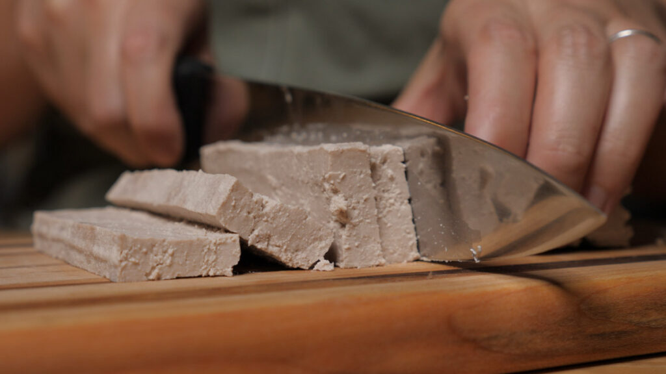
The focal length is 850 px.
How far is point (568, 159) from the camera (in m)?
0.281
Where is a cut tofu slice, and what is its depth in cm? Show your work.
Location: (226, 211)
Opposite edges: (120, 176), (330, 243)
Apparent size = sqrt((330 - 120)**2 + (243 - 176)**2) = 220 px
Real size ~ 6.9 cm
Distance = focal length * real size / apparent size = 850 * 6.9 / 220 = 26.7 cm
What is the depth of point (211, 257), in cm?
25.6
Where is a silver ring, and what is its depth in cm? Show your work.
Location: (633, 33)
Opposite edges: (609, 36), (661, 39)
Apparent size = sqrt((661 - 609)**2 + (39 - 36)**2) = 52 px
Real size ~ 1.9 cm
Distance = focal length * real size / apparent size = 850 * 1.9 / 52 = 31.1 cm
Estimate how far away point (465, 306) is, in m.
0.235
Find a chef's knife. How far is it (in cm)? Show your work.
Location: (437, 167)
Opposite edges: (177, 74), (586, 234)
Apparent size = sqrt((586 - 177)**2 + (234 - 74)**2) = 439 px
Real size ~ 14.1 cm
Distance = focal length * real size / apparent size = 850 * 14.1 / 439 = 27.3 cm
